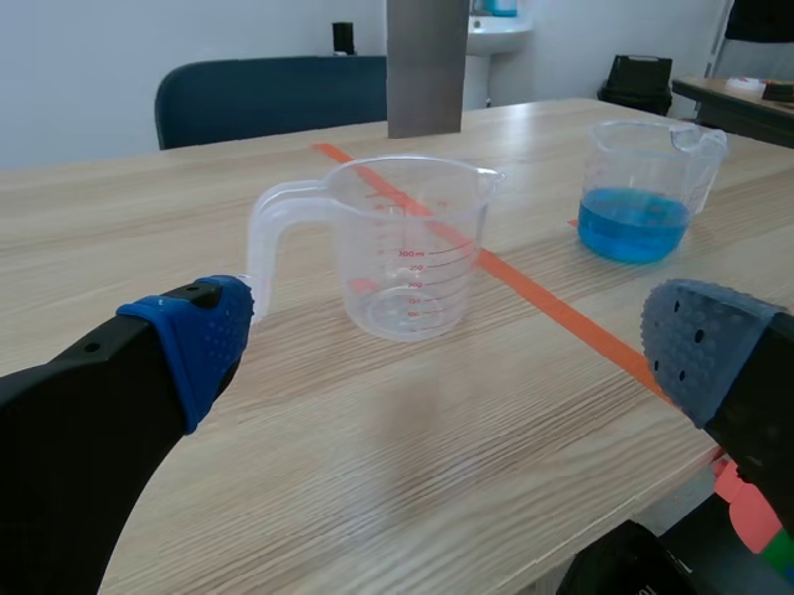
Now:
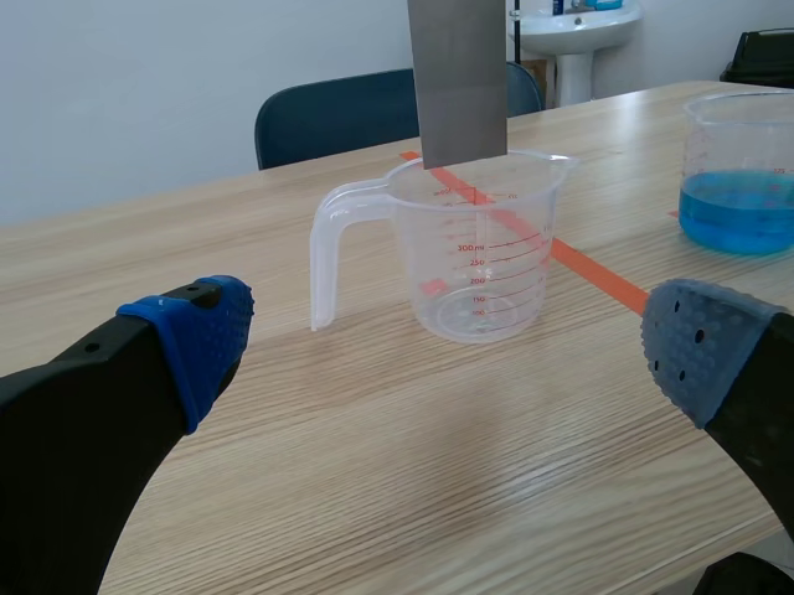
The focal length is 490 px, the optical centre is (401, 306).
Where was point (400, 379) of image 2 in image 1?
[336, 377]
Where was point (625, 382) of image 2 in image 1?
[540, 377]
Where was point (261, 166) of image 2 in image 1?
[162, 146]
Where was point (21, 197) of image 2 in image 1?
out of view
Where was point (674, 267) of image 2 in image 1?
[575, 272]
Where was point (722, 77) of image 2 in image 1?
[599, 94]
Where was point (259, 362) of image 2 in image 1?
hidden
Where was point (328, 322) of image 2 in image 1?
[258, 320]
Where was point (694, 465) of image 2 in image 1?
[598, 448]
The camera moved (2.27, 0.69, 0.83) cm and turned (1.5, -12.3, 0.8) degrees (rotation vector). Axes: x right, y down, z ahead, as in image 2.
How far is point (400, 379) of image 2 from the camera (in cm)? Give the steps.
Match in image 1: (336, 377)
Lens distortion: small
With the camera's turn undone = (336, 377) rotated by (-1.5, 12.3, -0.8) degrees = (443, 390)
Parallax in x = 443 − 400 = 43 px
Pixels from centre = 443 − 401 = 42 px
Depth = (focal length × move right − pixels from centre × move ahead) / parallax = (490 × 2.27 − 42 × 0.83) / 43 = (1112.3 − 34.86) / 43 = 1077.44 / 43 = 25.1 cm
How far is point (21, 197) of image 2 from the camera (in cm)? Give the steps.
Match in image 1: out of view, so can't triangulate
Depth by eye ≈ 84.9 cm
